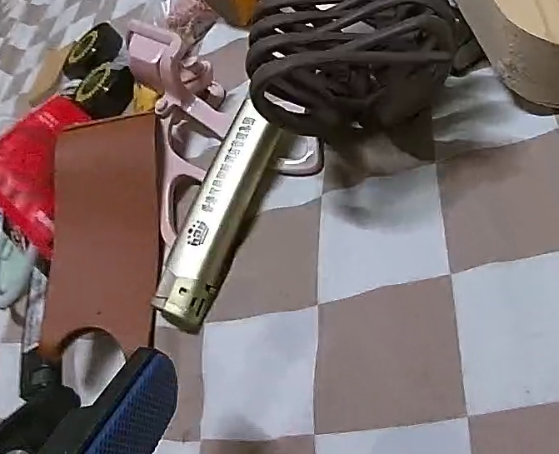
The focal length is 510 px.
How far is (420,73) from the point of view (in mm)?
126

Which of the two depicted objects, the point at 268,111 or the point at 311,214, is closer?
the point at 268,111

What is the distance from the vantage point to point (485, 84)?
0.507 feet

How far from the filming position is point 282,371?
143 mm

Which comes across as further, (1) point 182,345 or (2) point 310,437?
(1) point 182,345

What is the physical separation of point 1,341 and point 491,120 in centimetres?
25.3

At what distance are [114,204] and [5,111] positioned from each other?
1.013 feet

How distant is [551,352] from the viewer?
105mm

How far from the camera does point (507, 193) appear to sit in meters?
0.13

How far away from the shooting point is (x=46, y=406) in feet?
0.56

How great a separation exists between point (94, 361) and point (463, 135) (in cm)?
15.8

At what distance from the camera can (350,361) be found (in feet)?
0.44

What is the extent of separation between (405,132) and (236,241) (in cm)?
6.8

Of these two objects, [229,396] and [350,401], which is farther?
[229,396]

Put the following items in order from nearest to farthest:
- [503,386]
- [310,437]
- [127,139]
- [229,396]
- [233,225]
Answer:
[503,386] < [310,437] < [229,396] < [233,225] < [127,139]

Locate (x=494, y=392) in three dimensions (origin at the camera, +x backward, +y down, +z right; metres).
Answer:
(-0.108, 0.040, 0.049)

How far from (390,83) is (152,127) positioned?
11.1cm

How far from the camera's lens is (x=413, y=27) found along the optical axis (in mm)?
120

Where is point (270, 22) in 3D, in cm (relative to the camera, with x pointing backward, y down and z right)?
(-14.5, -6.0, -0.5)

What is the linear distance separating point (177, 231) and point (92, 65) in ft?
0.65

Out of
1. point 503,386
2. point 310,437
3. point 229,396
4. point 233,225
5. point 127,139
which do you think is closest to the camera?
point 503,386

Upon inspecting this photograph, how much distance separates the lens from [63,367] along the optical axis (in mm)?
198

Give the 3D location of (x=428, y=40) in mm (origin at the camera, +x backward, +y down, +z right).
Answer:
(-122, -48, 37)
